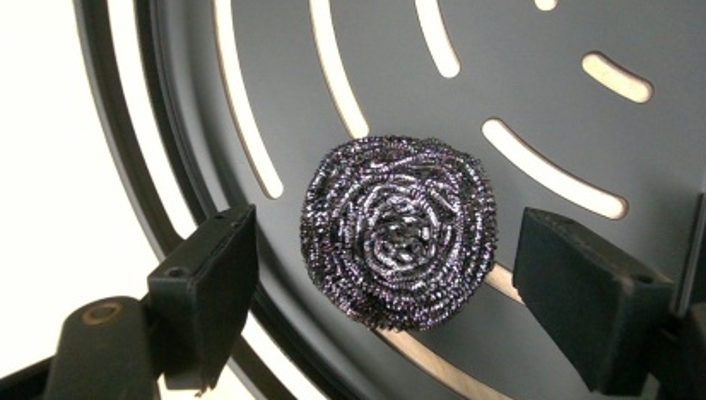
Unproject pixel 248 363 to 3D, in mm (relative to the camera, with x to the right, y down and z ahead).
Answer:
(-33, 51, 116)

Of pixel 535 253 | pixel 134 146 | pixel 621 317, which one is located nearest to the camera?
pixel 621 317

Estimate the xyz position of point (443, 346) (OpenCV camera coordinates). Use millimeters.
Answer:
(34, 55, 140)

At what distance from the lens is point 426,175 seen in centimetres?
10.4

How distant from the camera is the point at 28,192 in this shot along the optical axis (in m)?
0.17

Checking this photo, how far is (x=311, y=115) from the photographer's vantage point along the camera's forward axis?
14.6 cm

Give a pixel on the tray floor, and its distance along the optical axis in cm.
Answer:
(537,82), 13.6 cm

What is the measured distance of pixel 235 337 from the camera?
0.268 feet

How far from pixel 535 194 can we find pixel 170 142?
0.477ft

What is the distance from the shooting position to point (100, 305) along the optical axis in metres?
0.06

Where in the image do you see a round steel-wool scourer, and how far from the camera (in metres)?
[399, 228], 0.104 metres

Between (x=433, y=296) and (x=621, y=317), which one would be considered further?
(x=433, y=296)

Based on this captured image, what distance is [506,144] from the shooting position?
13.7 centimetres

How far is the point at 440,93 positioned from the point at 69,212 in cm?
16.7

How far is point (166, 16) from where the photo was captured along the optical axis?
15.2 centimetres

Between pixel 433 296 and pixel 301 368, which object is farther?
pixel 301 368

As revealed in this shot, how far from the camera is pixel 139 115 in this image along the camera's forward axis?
0.16 m

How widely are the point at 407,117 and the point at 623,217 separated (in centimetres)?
8.5

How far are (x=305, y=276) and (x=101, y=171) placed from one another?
0.332 feet
